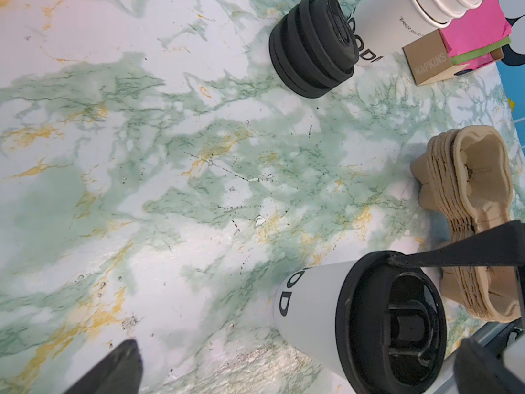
What is the position of the black lid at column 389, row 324 expressed in the camera frame? Axes: x right, y up, z backward. Answer in mm.
(54, -84, -187)

Report the 3D vector pointing from the gripper's fingertips to the cup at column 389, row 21. Axes: x right, y up, z backward. Units: mm.
(102, 202, -255)

